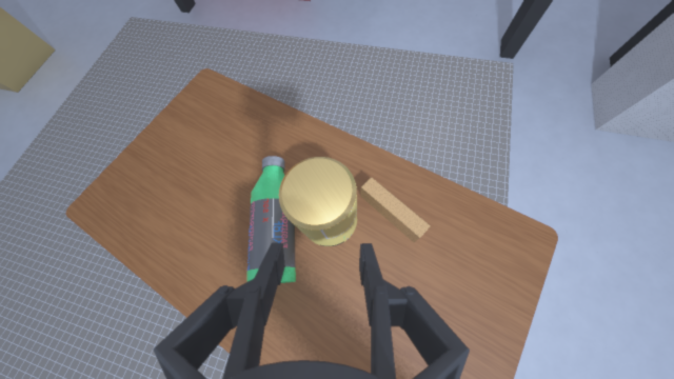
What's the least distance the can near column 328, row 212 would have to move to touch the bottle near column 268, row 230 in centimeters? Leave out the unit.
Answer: 0.5
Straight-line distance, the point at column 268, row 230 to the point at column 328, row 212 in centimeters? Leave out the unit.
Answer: 9.3
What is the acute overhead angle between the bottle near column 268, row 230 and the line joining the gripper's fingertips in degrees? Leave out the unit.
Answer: 85
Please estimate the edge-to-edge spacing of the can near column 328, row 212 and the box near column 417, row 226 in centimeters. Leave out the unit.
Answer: 1.5
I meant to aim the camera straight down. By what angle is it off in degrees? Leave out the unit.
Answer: 22
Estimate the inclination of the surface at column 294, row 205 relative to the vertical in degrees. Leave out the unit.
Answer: 90
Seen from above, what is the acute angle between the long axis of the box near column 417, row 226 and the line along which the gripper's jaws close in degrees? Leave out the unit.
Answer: 44
